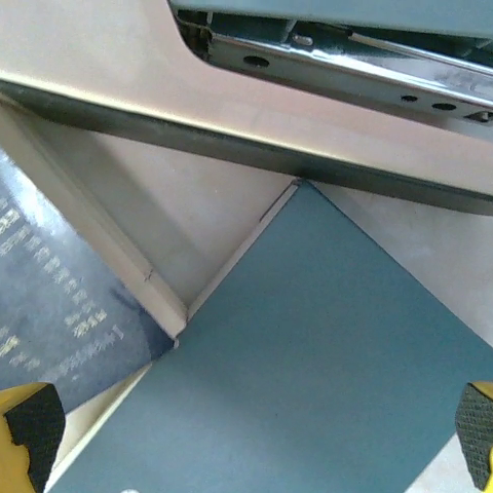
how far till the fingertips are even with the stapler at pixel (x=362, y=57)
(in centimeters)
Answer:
3.8 cm
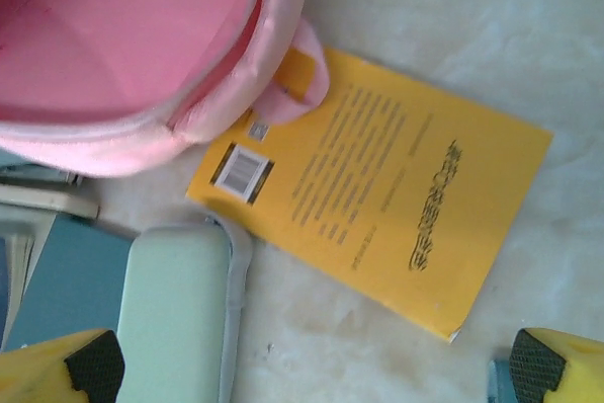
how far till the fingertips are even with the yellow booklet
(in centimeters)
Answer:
16.9 cm
